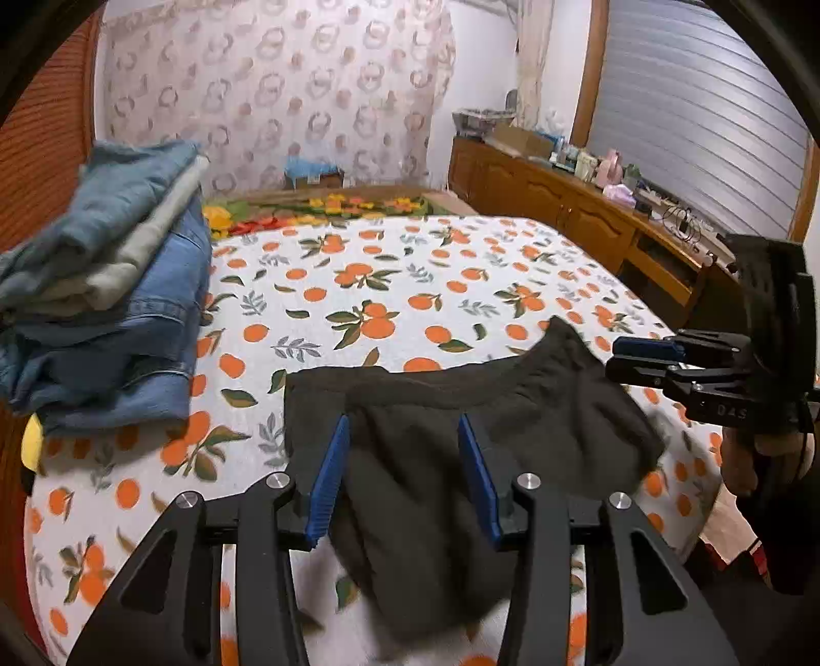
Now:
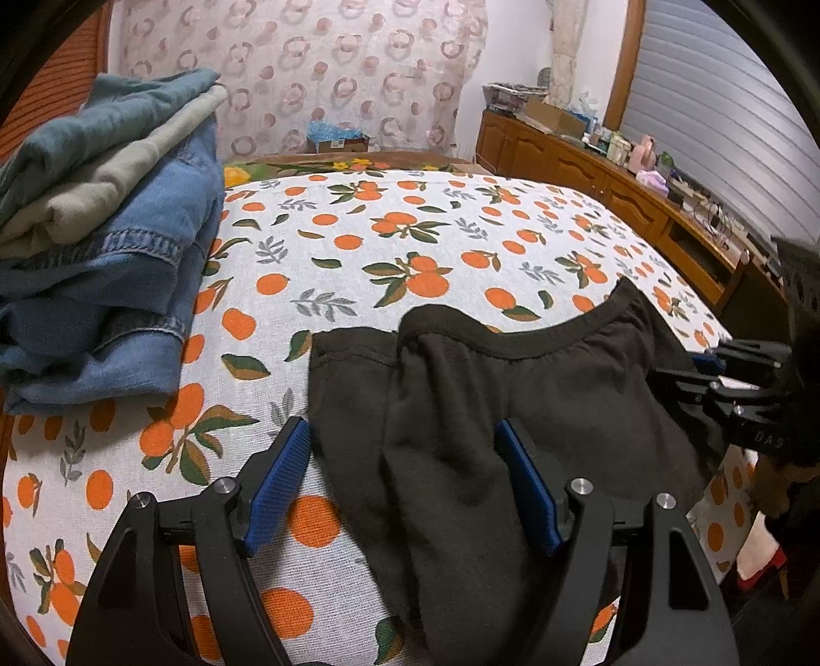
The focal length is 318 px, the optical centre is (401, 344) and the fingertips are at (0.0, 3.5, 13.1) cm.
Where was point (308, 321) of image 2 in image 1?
[284, 362]
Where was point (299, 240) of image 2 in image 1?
[275, 294]
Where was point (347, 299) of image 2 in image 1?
[314, 344]
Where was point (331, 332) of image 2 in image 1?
[300, 373]
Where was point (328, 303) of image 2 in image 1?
[299, 347]
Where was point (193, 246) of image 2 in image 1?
[194, 305]
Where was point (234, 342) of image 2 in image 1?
[230, 380]
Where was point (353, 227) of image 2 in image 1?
[319, 280]
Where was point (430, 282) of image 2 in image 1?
[380, 326]
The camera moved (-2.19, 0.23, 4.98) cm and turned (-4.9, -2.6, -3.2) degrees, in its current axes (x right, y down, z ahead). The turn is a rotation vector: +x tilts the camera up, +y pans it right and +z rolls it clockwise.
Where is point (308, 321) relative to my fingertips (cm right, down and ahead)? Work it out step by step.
Match in image 1: (284, 362)
Lens distortion: small
Without the rotation = (284, 362) rotated by (4.9, 2.6, 3.2) degrees = (300, 329)
Parallax in x = 300 - 308 = -8 px, too small to triangulate
Depth: about 15.8 cm
Right of the camera: about -4.8 cm
Down from the camera: about -1.2 cm
Offset = (right, down, depth) - fingertips = (-4.8, -1.2, 15.8) - (0.0, 3.5, 13.1) = (-4.8, -4.7, 2.7) cm
Between the fingers? no
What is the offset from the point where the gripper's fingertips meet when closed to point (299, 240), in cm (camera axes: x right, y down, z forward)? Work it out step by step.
Match in image 1: (275, 294)
Lens distortion: too large to triangulate
Depth: about 20.6 cm
Right of the camera: about -7.1 cm
Down from the camera: about -7.3 cm
Offset = (right, down, depth) - fingertips = (-7.1, -7.3, 20.6) - (0.0, 3.5, 13.1) = (-7.1, -10.8, 7.5) cm
Between the fingers? no
